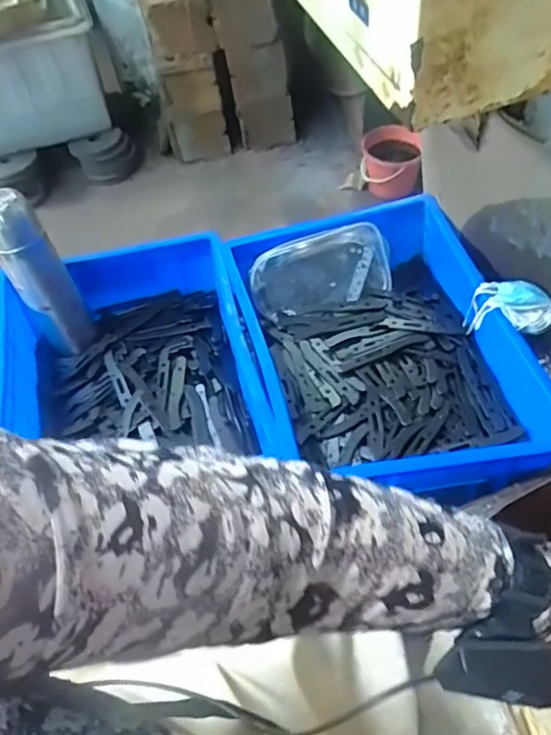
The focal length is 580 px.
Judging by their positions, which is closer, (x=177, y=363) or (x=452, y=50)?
(x=452, y=50)

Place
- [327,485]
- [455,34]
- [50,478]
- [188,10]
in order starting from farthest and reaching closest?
[188,10]
[455,34]
[327,485]
[50,478]

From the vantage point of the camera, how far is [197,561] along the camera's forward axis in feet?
0.70

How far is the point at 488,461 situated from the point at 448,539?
0.29m

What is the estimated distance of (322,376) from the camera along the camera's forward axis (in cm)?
73.2

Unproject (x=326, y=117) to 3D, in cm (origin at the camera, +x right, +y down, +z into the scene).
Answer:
(19.4, -93.1, 217.9)

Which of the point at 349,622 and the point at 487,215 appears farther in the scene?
the point at 487,215

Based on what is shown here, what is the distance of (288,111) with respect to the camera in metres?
2.21

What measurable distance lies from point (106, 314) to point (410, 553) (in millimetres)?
686

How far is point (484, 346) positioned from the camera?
68.1cm

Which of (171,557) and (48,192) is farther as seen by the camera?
(48,192)

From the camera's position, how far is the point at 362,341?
2.482 feet

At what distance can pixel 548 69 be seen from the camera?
1.463 feet

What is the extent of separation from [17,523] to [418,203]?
0.75 m

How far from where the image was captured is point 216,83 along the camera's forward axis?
2.13m

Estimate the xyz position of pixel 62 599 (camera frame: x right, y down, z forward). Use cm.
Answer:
(-6.6, 7.2, 18.1)

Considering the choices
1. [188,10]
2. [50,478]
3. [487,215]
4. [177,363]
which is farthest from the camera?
[188,10]

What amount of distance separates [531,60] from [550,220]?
0.20 meters

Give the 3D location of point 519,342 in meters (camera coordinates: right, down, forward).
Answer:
(0.280, -0.028, 0.649)

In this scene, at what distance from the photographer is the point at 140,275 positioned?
0.85m

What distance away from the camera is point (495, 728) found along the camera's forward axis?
452 mm

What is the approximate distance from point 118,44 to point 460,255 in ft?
6.70
